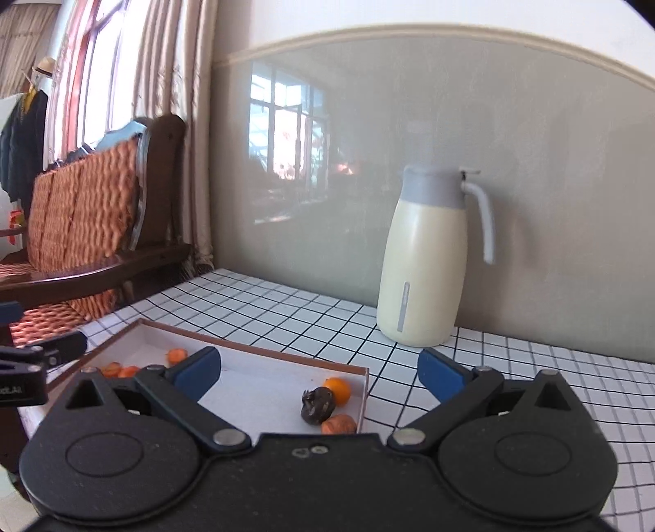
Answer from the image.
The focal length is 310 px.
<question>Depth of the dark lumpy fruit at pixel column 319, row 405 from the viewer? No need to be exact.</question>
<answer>29 centimeters</answer>
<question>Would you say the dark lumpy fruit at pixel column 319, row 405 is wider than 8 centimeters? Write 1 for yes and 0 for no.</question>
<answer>0</answer>
